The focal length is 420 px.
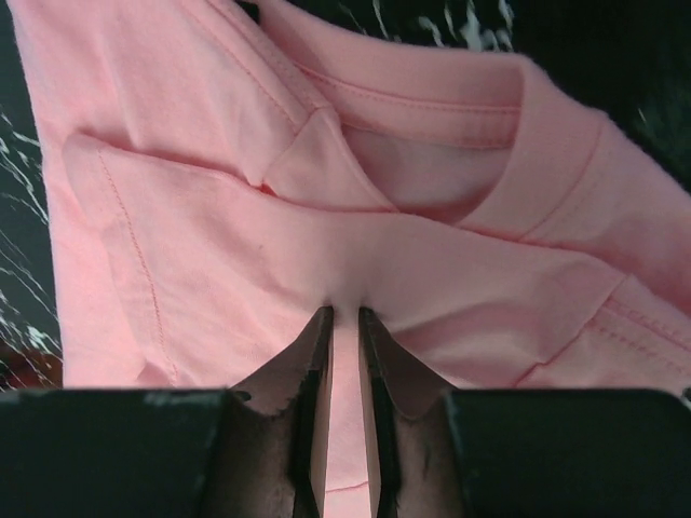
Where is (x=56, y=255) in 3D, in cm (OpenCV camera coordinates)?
(-13.6, -0.4, 19.5)

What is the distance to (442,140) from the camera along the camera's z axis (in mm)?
108

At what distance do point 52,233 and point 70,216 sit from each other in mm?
19

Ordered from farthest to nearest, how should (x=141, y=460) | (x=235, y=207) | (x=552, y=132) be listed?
(x=235, y=207) → (x=552, y=132) → (x=141, y=460)

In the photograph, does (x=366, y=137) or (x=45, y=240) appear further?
(x=45, y=240)

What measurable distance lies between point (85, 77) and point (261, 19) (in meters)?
0.072

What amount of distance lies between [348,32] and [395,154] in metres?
0.032

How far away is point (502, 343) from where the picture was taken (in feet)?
0.401

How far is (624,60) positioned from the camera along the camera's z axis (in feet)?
0.286

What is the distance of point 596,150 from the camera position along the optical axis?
0.095 meters

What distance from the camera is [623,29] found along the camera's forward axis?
0.085 metres

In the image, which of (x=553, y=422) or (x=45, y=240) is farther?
(x=45, y=240)

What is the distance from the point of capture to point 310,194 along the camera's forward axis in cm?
12.6

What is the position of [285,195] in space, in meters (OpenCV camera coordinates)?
(-0.020, -0.021, 0.129)

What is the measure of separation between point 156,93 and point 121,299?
0.102m

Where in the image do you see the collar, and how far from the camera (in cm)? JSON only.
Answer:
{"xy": [556, 146], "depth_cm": 9.7}

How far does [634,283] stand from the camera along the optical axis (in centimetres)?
10.5

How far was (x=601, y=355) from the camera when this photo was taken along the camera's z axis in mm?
114
